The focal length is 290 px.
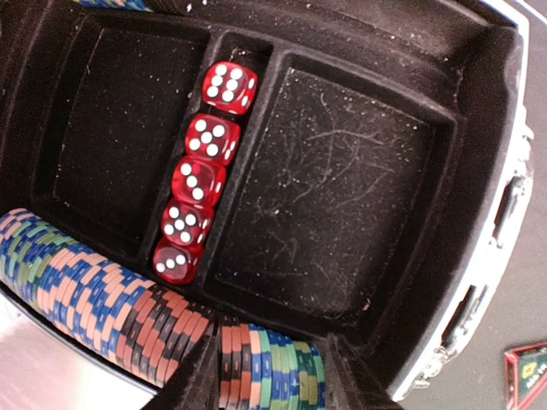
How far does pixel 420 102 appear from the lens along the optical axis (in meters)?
0.093

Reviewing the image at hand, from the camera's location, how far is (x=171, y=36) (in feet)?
0.353

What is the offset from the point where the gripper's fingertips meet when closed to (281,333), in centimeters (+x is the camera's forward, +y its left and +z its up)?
(1.0, -0.4, 0.2)

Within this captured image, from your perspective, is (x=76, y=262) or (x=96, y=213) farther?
(x=96, y=213)

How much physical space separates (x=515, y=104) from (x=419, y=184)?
0.051m

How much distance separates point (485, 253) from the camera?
0.277 feet

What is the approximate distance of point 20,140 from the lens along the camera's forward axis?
0.098 m

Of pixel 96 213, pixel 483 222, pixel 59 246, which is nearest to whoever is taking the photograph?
pixel 483 222

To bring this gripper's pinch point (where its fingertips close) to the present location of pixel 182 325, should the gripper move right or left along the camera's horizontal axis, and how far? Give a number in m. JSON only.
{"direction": "left", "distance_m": 0.031}

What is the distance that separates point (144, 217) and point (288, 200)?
2.49 inches

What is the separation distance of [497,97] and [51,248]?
0.179 m

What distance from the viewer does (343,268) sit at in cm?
11.5

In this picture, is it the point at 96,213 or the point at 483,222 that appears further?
the point at 96,213

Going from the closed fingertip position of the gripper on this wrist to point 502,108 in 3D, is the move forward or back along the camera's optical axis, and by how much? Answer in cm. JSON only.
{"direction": "back", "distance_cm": 2.1}

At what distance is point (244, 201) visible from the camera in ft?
0.375

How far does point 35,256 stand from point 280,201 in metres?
0.106

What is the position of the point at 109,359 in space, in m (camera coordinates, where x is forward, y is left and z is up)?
(0.090, 0.063, -0.061)

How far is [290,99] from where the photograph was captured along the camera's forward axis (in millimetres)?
108

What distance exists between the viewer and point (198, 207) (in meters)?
0.104

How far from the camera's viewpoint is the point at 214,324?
96mm

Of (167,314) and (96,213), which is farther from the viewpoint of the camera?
(96,213)

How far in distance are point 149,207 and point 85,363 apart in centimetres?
8.1

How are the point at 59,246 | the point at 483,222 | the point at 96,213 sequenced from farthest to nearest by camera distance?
the point at 96,213, the point at 59,246, the point at 483,222

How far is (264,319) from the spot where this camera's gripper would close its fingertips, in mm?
14

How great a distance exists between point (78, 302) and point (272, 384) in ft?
0.250

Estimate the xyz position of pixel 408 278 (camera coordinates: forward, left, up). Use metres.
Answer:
(0.099, -0.052, -0.029)

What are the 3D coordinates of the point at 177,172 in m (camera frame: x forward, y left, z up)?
(0.100, 0.033, 0.010)
